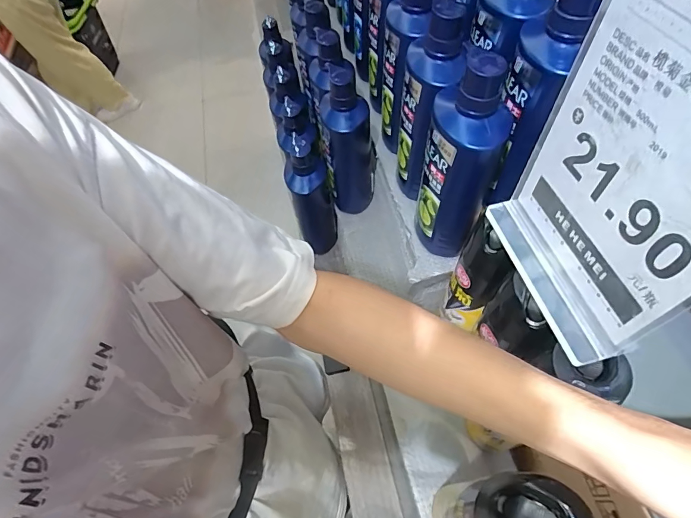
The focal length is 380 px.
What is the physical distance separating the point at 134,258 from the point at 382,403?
0.436 m

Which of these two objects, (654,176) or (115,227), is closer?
(654,176)

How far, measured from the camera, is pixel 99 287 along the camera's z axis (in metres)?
0.231

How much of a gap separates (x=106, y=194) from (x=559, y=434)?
290mm

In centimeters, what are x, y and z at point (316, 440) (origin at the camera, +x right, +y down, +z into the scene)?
(-3.8, 23.7, 50.3)

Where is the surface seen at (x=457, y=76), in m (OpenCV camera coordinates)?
(0.111, -0.181, 0.381)

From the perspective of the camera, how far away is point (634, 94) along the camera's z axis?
0.207m

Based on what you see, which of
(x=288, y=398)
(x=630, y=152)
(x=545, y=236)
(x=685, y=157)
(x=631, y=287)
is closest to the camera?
(x=685, y=157)

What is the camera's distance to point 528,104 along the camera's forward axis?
0.343 metres

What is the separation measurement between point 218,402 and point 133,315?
0.130m

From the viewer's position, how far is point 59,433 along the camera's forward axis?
0.680ft

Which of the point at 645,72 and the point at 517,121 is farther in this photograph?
the point at 517,121

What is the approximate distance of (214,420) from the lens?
32.6cm

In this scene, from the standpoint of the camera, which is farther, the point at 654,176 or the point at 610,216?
the point at 610,216

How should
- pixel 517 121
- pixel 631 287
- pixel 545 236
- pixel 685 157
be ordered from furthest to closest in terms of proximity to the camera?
1. pixel 517 121
2. pixel 545 236
3. pixel 631 287
4. pixel 685 157

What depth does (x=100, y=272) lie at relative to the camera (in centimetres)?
23.4

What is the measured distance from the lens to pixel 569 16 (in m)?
0.299

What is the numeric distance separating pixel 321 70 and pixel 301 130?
0.100m

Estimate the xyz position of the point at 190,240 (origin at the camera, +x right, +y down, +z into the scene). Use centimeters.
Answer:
(-10.4, -1.3, 25.8)

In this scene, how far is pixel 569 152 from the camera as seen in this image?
264mm

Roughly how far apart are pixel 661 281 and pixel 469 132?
186 millimetres

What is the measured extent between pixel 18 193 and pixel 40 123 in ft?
0.135

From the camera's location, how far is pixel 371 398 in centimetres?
58.0
